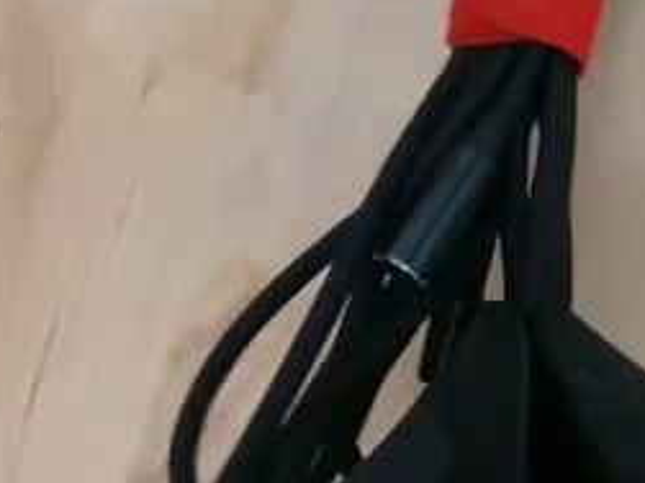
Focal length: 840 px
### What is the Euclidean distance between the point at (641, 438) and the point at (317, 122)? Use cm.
11.4 centimeters

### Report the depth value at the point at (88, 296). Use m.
0.192 meters

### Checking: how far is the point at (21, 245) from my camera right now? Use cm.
19.9 centimeters

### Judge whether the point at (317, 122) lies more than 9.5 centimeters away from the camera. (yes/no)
yes

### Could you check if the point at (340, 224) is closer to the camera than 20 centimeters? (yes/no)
yes

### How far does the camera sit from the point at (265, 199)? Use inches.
6.9 inches

